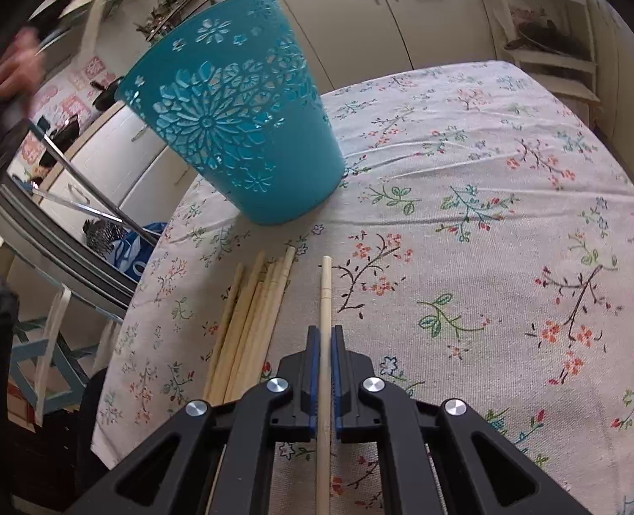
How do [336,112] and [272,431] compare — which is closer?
[272,431]

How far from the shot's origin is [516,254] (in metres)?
0.10

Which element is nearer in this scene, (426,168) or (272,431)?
(272,431)

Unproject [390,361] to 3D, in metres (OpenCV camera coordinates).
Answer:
(0.034, 0.047, 0.109)

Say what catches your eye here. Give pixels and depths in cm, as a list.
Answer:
- teal basket (236, 119): 13.0 cm

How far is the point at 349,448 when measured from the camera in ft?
0.30

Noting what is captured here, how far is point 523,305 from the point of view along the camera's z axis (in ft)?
0.30

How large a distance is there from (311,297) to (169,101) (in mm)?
143

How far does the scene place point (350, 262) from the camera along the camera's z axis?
153 mm

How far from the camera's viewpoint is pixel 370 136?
0.22 metres

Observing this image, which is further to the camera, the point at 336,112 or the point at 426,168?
the point at 336,112

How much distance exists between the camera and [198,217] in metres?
0.29

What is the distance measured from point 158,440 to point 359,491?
8.6 cm

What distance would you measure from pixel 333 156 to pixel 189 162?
10.7 cm

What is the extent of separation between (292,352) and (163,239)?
264mm

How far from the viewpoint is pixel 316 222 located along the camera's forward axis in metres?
0.19

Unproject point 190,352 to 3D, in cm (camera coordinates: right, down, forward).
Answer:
(-9.5, 6.9, 16.9)

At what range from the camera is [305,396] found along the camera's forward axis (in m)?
0.07
